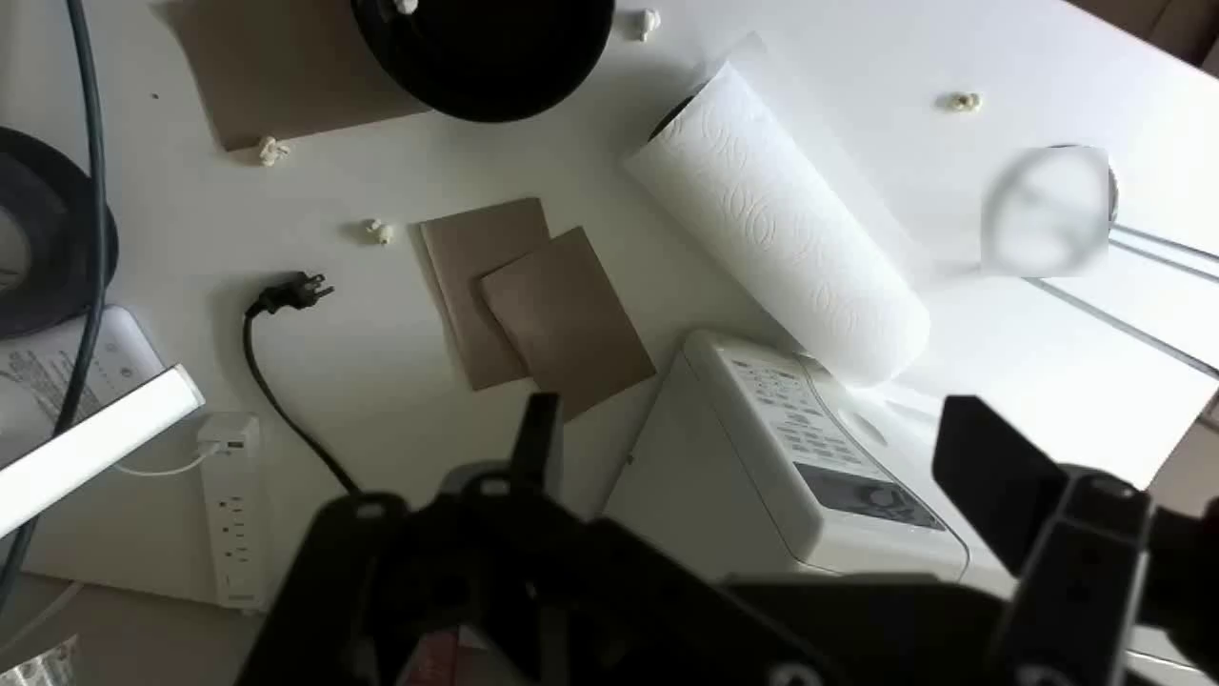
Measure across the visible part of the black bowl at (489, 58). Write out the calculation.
Real size ≈ 15.3 cm
Edges: (378, 60), (596, 60)
Size in the image = 596 - 378 = 218 px
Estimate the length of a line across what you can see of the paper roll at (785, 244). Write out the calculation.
Real size ≈ 9.9 cm
Edges: (744, 285), (836, 196)
Size in the image = √((836 - 744)² + (285 - 196)²) = 128 px
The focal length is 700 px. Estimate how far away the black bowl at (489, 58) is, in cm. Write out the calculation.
Depth = focal length × real size / size in the image = 700 × 15.3 / 218 = 49.1 cm
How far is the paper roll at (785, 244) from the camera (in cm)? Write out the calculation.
Depth = focal length × real size / size in the image = 700 × 9.9 / 128 = 54.1 cm
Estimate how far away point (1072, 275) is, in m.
0.678
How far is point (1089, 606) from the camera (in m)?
0.082
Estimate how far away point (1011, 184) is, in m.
0.633
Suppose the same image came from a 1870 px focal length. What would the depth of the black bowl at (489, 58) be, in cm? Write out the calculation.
Depth = focal length × real size / size in the image = 1870 × 15.3 / 218 = 131.2 cm
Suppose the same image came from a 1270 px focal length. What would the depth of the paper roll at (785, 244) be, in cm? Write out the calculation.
Depth = focal length × real size / size in the image = 1270 × 9.9 / 128 = 98.2 cm
